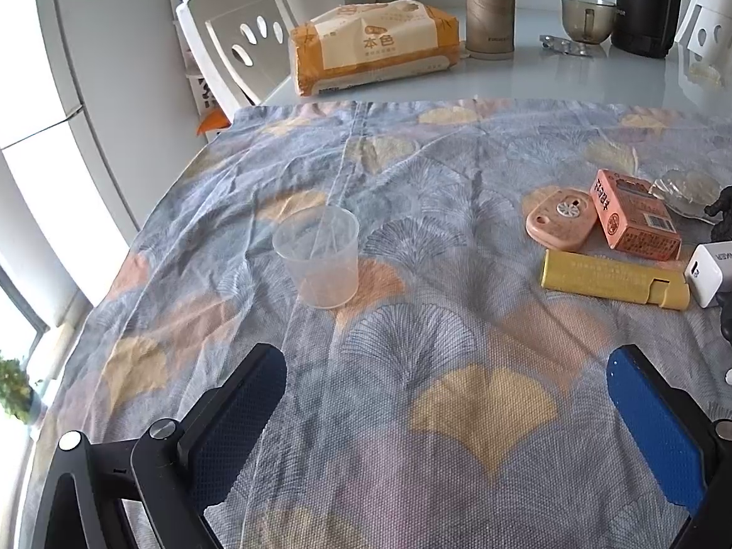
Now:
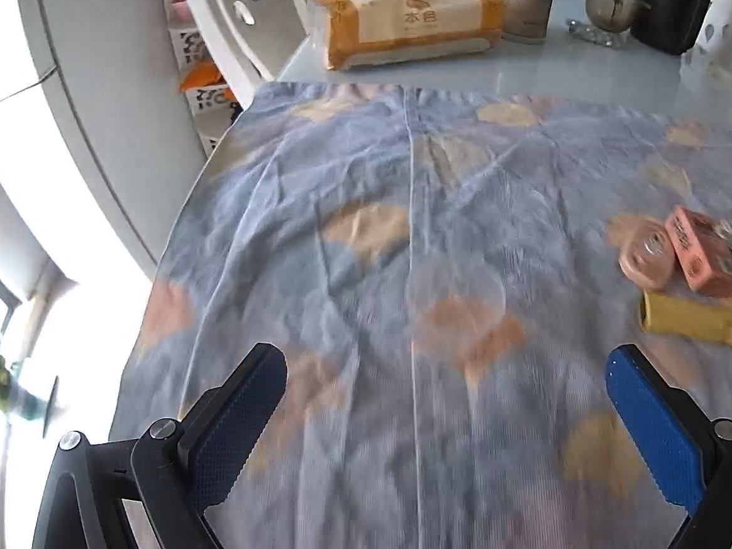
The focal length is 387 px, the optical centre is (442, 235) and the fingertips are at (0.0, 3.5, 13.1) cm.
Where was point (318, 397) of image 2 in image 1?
[215, 330]
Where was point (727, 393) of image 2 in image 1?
[658, 358]
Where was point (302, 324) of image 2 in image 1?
[221, 278]
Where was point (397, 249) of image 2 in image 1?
[312, 223]
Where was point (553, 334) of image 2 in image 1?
[431, 287]
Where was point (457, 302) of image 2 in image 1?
[349, 260]
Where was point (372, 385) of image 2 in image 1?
[258, 323]
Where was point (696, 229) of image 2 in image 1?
[617, 188]
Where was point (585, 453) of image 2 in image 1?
[443, 401]
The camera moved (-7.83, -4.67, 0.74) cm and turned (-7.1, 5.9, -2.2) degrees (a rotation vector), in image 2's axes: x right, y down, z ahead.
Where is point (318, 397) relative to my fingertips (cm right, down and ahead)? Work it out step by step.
Match in image 1: (215, 330)
Lens distortion: too large to triangulate
Depth ≈ 15.0 cm
Right of the camera ≈ -5.3 cm
Down from the camera ≈ 6.9 cm
From the fingertips = (right, down, depth) − fingertips = (-5.3, 6.9, 15.0) − (0.0, 3.5, 13.1) = (-5.3, 3.4, 1.9) cm
Between the fingers? no
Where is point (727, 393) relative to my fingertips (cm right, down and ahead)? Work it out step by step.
Match in image 1: (658, 358)
Lens distortion: too large to triangulate
Depth ≈ 15.8 cm
Right of the camera ≈ 15.9 cm
Down from the camera ≈ 8.7 cm
From the fingertips = (right, down, depth) − fingertips = (15.9, 8.7, 15.8) − (0.0, 3.5, 13.1) = (15.9, 5.2, 2.7) cm
Between the fingers? no
